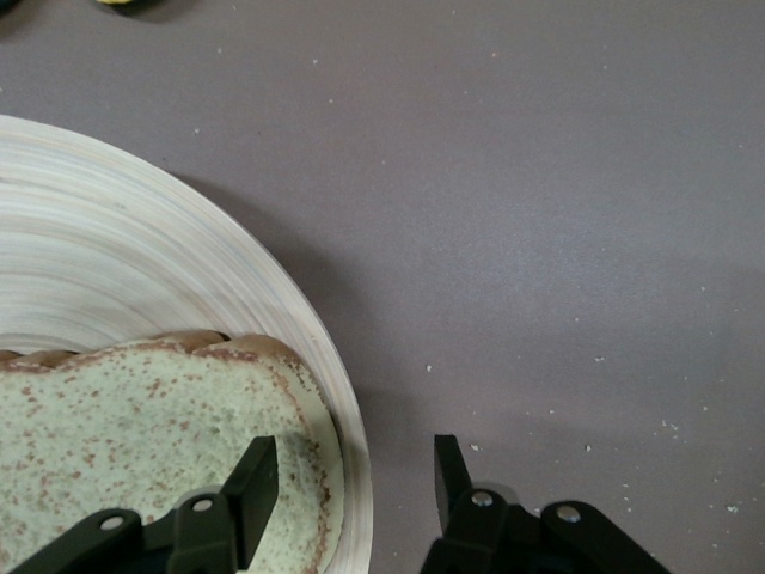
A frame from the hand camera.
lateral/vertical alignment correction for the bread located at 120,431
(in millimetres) Left 81 mm, then up 11 mm
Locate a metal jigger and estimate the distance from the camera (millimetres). There isn't a metal jigger in this view.
